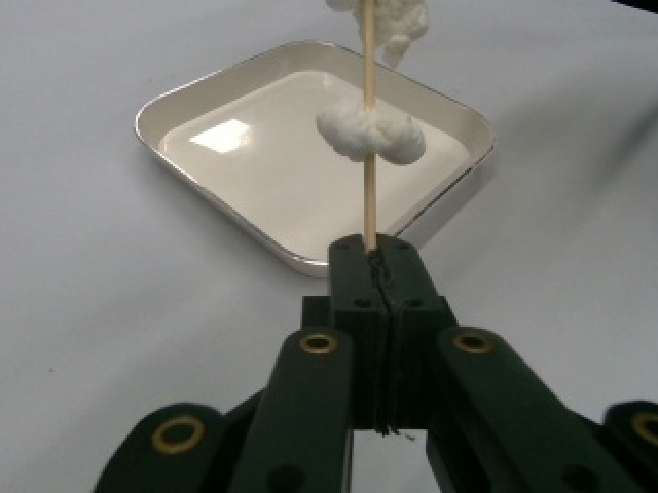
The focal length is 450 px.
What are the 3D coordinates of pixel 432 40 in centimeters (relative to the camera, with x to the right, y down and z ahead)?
(8.2, -16.3, 35.2)

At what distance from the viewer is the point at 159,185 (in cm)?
21.6

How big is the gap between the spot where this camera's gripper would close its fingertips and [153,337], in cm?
9.3

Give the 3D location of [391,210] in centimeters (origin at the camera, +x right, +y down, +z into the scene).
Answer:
(3.0, -1.7, 21.7)

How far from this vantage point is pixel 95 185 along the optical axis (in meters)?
0.212

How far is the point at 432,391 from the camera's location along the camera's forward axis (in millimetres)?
72

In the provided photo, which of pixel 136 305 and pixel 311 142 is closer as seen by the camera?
pixel 136 305

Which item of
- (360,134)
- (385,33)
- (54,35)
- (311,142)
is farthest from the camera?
(54,35)

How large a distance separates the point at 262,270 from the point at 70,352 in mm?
77

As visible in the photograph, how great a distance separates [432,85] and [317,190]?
140 mm

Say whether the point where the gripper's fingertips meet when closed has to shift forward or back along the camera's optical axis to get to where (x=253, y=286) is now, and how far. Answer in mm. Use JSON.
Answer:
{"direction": "forward", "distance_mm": 70}

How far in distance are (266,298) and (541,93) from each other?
0.252 metres

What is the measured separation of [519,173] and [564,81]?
0.129 metres

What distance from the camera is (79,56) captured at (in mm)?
289

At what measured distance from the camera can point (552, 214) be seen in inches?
8.97

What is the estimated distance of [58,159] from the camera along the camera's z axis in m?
0.222

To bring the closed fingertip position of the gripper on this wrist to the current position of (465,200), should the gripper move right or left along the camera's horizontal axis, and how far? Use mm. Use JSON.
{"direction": "right", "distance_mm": 62}

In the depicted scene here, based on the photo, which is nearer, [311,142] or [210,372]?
[210,372]

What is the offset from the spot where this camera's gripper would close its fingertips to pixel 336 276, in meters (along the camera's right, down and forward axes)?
(-0.007, 0.000, -0.022)

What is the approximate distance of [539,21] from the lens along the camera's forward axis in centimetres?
39.9

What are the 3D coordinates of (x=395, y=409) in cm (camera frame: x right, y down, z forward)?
(1.1, 2.8, 7.7)

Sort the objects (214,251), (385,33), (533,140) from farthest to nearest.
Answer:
(533,140), (214,251), (385,33)

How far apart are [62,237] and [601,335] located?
0.230m

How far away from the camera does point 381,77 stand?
0.277 m

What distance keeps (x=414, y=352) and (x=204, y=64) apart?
0.278 metres

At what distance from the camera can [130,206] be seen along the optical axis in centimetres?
20.5

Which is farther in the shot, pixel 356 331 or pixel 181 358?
pixel 181 358
